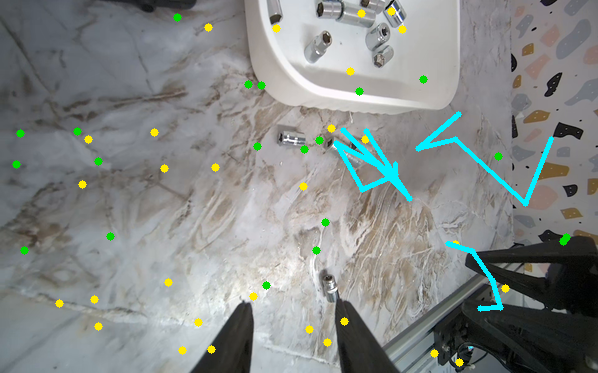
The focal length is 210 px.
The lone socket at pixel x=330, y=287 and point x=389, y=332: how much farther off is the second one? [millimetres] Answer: 69 millimetres.
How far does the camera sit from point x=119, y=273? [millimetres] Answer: 156 millimetres.
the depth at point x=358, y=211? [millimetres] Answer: 265 millimetres.
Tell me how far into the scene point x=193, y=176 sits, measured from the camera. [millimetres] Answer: 176 millimetres.
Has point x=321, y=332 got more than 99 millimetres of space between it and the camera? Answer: Yes.
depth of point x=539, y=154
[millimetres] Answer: 485 millimetres.
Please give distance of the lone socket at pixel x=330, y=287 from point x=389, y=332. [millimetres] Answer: 148 millimetres.
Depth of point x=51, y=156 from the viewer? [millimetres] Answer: 137 millimetres.
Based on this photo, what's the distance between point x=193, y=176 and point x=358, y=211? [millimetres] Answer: 191 millimetres.
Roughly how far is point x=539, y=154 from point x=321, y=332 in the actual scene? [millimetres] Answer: 631 millimetres.
